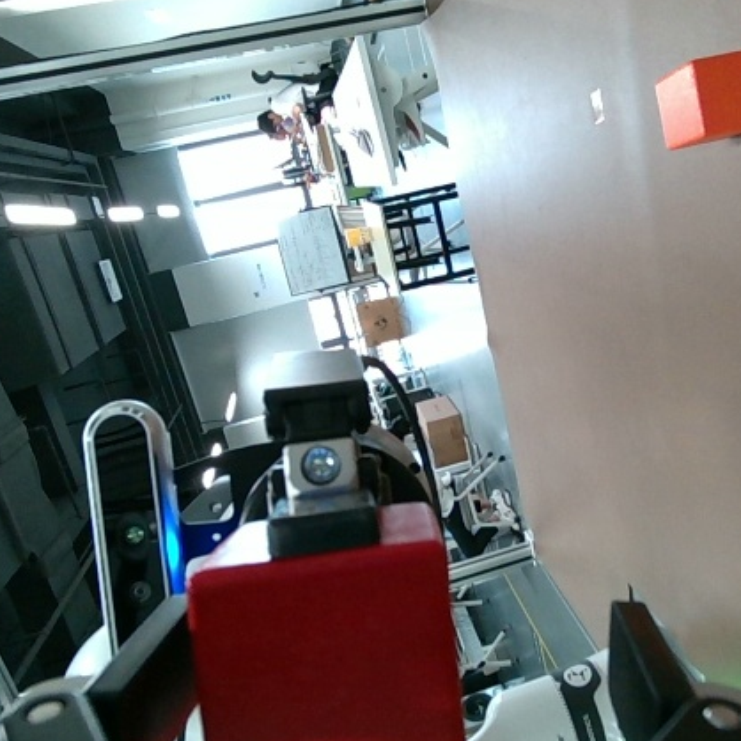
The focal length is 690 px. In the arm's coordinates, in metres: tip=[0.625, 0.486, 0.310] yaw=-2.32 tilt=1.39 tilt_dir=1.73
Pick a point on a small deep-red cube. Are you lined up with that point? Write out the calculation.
Small deep-red cube: pixel (328, 658)
Where the gripper would land if lowered straight down: right of the image
Offset right in the image ~ 0.009 m (measured parallel to the ground, though from here the point appears left of the landing spot)
Offset up in the image ~ 0.029 m
Image right, in the arm's axes = (cos(yaw), sin(yaw)) = (cos(-2.32), sin(-2.32)) = (-0.681, -0.732)
Image up, in the arm's axes = (-sin(yaw), cos(yaw)) = (0.732, -0.681)
Move = offset right * image right + offset up * image up = 0.009 * (-0.681, -0.732) + 0.029 * (0.732, -0.681) = (0.015, -0.026) m
Goal = tip + move = (0.625, 0.486) + (0.015, -0.026) = (0.640, 0.460) m
Length of the move = sqrt(0.015**2 + (-0.026)**2) = 0.030 m
Lined up (within 0.02 m)? 0.030 >= 0.02, so no
